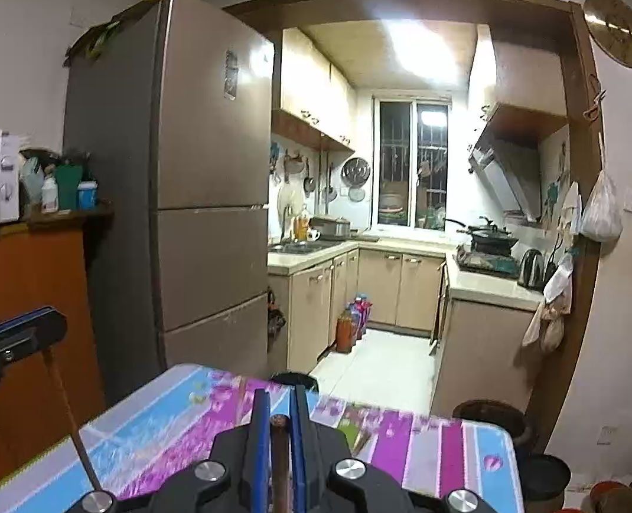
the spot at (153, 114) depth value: 870 millimetres.
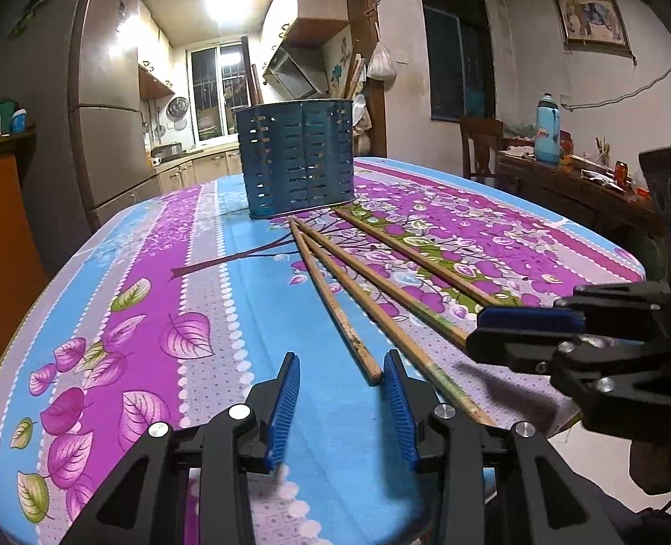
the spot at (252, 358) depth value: 138 millimetres.
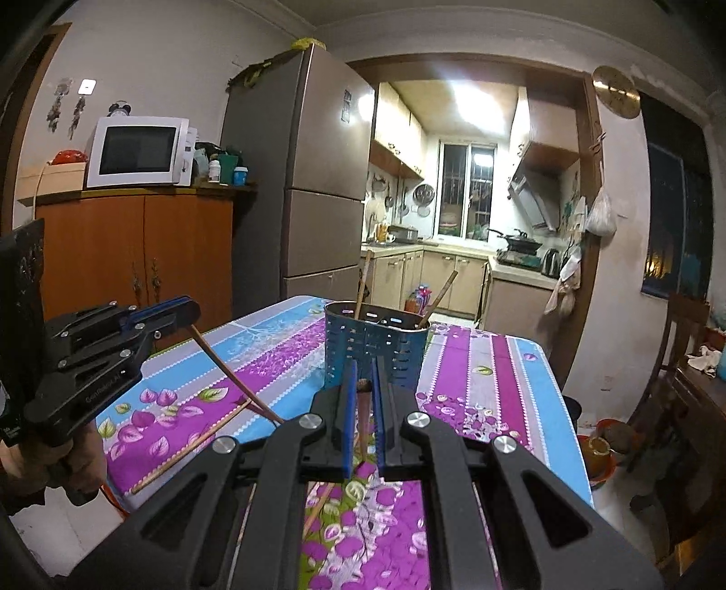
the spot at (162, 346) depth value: 811 millimetres.
